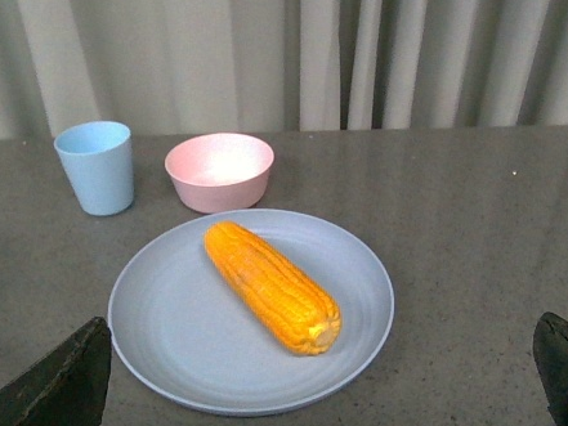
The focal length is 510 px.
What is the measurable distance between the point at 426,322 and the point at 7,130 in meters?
0.63

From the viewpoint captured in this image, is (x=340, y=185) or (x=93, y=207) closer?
(x=93, y=207)

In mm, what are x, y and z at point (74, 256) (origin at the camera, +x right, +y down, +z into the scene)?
(-205, 43, 496)

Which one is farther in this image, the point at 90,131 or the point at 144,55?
the point at 144,55

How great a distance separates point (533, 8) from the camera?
2.080ft

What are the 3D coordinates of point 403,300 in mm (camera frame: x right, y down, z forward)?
(102, 75, 440)

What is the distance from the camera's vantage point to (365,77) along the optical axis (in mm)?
682

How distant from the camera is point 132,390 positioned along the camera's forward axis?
36.2cm

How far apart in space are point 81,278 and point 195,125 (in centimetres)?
31.7

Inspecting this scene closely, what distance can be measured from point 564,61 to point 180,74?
0.51 metres

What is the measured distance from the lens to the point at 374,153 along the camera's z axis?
0.68 m

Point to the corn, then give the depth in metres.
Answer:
(268, 283), 0.392 metres

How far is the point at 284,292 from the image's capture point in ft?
1.25

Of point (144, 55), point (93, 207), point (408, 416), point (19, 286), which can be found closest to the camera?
point (408, 416)

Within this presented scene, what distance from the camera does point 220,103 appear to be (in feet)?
2.28

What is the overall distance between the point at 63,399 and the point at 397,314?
37.4 centimetres

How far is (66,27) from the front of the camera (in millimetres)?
629

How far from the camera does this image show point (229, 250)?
16.98 inches
